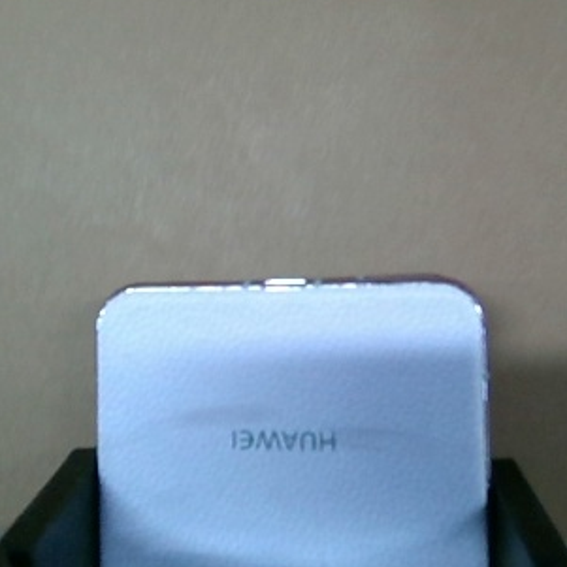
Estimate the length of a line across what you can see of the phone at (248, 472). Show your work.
Real span ≈ 7.3 cm
Edge pixels: (100, 474), (488, 470)
Span in the image = √((488 − 100)² + (474 − 470)²) = 388 px
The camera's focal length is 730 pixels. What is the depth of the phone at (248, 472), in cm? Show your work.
Depth = focal length × real span / span in the image = 730 × 7.3 / 388 = 13.7 cm
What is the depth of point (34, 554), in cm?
11.6
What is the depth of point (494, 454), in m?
0.156
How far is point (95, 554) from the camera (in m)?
0.144
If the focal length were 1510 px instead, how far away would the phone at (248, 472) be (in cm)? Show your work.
Depth = focal length × real span / span in the image = 1510 × 7.3 / 388 = 28.4 cm
